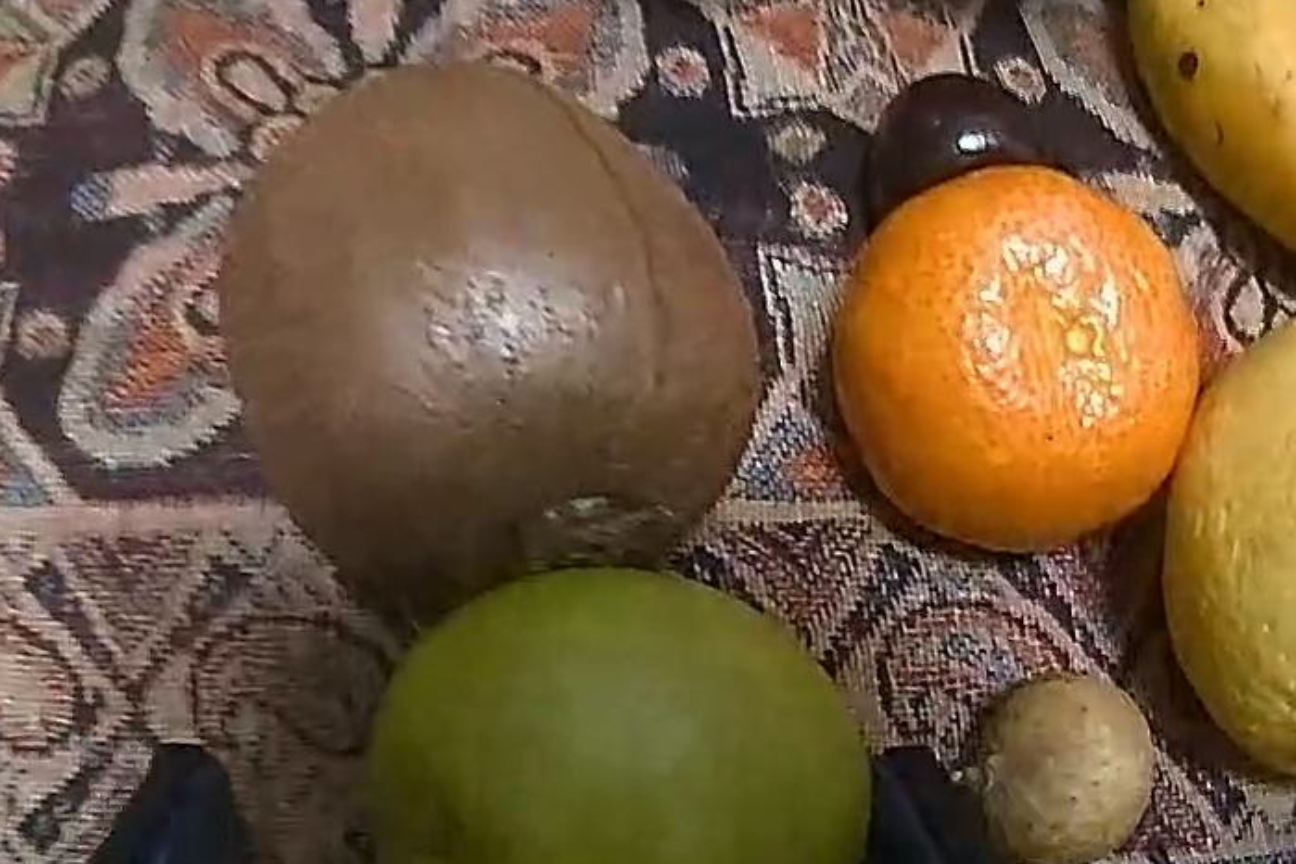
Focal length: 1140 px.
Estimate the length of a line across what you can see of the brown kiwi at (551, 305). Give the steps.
Actual span ≈ 5.2 cm
Edges: (230, 389), (731, 259)
Apparent span = √((731 - 230)² + (389 - 259)²) = 518 px
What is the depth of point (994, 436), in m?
0.115
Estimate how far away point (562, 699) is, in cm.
9.1
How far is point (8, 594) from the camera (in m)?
0.135
